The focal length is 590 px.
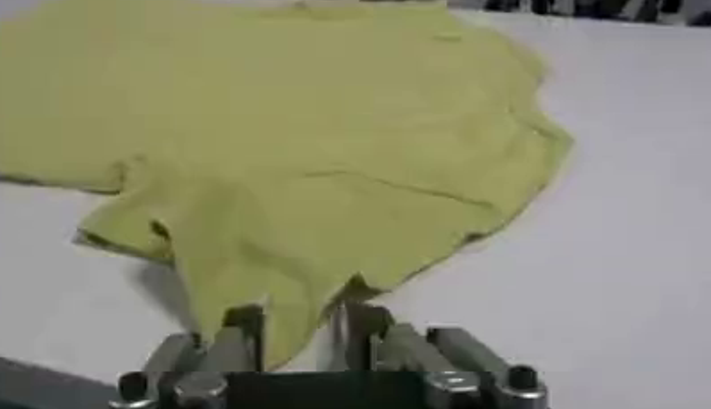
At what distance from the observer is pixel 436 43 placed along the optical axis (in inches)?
19.65

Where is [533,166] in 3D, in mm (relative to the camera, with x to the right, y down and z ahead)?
(95, -21, 333)

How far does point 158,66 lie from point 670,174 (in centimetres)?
34.3

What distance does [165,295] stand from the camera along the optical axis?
231mm

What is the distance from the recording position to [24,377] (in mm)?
199

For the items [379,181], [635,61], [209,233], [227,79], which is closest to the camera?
[209,233]

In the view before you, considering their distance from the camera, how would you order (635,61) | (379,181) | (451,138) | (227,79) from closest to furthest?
(379,181) < (451,138) < (227,79) < (635,61)

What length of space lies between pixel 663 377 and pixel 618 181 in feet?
0.460

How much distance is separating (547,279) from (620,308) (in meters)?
0.029

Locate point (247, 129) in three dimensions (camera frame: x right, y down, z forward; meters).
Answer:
(-0.065, -0.045, 0.350)

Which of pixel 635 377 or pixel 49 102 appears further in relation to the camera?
pixel 49 102

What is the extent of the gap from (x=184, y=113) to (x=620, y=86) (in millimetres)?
312

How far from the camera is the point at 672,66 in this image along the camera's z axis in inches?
19.40

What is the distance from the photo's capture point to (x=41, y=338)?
205 mm

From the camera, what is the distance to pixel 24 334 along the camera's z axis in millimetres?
205

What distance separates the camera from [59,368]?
19.5cm

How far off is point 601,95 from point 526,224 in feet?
0.619

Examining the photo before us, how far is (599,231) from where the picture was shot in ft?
0.955

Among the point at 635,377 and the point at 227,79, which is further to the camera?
the point at 227,79

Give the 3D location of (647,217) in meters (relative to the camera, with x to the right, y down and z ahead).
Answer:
(0.142, 0.006, 0.305)

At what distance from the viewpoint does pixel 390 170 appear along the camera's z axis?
31.6 centimetres

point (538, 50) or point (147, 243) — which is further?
point (538, 50)

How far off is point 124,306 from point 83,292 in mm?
20
